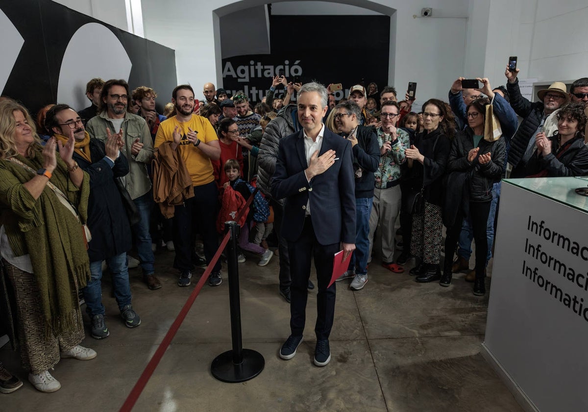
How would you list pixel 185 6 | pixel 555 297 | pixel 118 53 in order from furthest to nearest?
pixel 185 6 > pixel 118 53 > pixel 555 297

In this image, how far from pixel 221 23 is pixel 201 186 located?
814 cm

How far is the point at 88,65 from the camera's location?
4180mm

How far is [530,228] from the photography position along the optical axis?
2283 millimetres

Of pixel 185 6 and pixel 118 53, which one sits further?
pixel 185 6

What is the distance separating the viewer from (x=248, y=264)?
14.6 ft

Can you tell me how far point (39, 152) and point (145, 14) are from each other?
662 cm

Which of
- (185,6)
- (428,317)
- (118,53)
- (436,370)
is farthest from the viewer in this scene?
(185,6)

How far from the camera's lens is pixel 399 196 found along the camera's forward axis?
13.1 ft

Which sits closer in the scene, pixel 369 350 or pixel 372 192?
pixel 369 350

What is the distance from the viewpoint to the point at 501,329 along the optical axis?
2.57m

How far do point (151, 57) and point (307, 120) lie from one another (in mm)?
4846

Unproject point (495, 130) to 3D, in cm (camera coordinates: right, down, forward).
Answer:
(167, -62, 336)

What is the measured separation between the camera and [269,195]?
3691 mm

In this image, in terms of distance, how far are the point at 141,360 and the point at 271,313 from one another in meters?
1.07

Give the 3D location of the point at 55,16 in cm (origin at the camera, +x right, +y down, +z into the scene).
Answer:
(-208, -165, 354)

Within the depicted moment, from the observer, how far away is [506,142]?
350cm

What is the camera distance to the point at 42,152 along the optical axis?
2.42 meters

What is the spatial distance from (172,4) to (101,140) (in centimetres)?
575

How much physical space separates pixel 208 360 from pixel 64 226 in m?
1.29

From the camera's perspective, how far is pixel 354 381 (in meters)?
2.57

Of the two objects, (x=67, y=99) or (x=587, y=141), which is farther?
(x=67, y=99)

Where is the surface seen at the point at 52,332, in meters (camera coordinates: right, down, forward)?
(-1.51, 0.79, 2.54)
